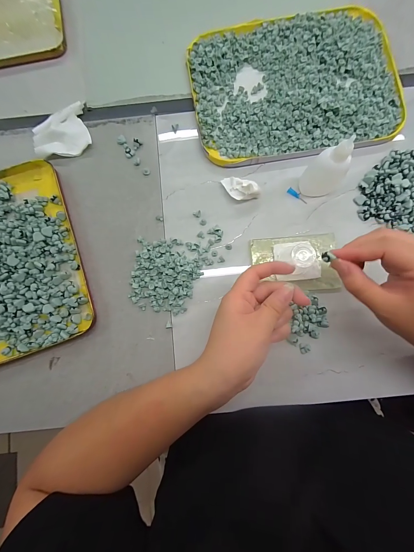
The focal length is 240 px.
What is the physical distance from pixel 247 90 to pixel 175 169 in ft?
0.494

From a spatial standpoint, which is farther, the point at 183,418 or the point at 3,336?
the point at 3,336

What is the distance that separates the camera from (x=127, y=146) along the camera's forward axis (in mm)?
331

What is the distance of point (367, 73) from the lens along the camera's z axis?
326mm

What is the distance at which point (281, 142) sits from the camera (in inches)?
12.51

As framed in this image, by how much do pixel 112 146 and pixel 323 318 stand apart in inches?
14.03

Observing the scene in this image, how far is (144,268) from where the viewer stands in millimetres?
304

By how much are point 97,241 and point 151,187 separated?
0.101 m

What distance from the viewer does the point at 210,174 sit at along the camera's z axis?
32.5 cm

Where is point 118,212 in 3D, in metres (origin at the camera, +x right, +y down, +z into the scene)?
(-0.118, -0.084, 0.317)

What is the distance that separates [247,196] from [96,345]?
267 mm

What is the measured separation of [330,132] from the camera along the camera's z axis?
31.7 cm

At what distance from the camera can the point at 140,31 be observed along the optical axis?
402 mm

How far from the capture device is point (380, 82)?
0.324 meters

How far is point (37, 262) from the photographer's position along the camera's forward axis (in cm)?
30.4

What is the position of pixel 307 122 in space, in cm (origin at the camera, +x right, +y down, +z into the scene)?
(13.1, -20.0, 31.4)

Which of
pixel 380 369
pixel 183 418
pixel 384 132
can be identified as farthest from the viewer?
pixel 384 132

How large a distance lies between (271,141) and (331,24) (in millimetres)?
185

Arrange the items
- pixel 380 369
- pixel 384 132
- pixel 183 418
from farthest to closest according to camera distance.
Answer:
pixel 384 132 → pixel 380 369 → pixel 183 418

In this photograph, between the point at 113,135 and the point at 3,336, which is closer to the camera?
the point at 3,336

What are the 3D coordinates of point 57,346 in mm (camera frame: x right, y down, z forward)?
(-184, 86, 295)

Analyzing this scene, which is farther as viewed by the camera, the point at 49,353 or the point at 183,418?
the point at 49,353

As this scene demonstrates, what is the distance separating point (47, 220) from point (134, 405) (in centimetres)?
25.1
